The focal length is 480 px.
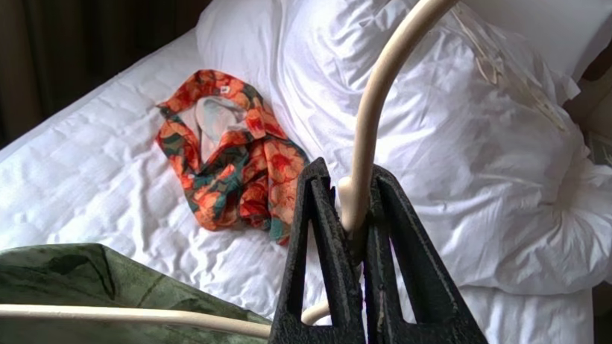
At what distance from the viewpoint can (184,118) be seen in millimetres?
1033

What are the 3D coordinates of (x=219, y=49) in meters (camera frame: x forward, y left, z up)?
(1.148, 0.203, 0.288)

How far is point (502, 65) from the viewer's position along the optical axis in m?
0.99

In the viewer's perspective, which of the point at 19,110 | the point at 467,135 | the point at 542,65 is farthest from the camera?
the point at 19,110

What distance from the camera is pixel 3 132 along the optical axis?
62.76 inches

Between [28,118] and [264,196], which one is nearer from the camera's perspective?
[264,196]

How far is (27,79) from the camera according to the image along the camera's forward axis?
5.016ft

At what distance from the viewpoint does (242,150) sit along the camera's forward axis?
35.07 inches

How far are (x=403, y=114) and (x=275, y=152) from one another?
24.7 centimetres

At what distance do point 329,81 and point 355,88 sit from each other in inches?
2.17

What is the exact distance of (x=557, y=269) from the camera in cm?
92.3

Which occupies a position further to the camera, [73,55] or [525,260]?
[73,55]

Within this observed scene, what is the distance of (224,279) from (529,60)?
34.59 inches

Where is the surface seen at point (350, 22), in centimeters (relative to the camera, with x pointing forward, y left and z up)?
(88.3, -8.1, 27.0)

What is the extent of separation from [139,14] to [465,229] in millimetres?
1592

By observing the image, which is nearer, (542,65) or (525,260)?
(525,260)

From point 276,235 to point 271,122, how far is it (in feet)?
0.81

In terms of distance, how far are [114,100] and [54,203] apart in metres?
0.31

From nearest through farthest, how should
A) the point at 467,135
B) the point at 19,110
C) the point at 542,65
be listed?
the point at 467,135, the point at 542,65, the point at 19,110

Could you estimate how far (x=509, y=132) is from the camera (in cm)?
90.3

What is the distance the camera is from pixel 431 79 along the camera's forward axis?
34.17 inches

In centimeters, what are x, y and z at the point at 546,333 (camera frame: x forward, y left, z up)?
(90.1, -46.1, -31.1)

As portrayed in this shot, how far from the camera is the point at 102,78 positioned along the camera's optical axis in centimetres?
191.1
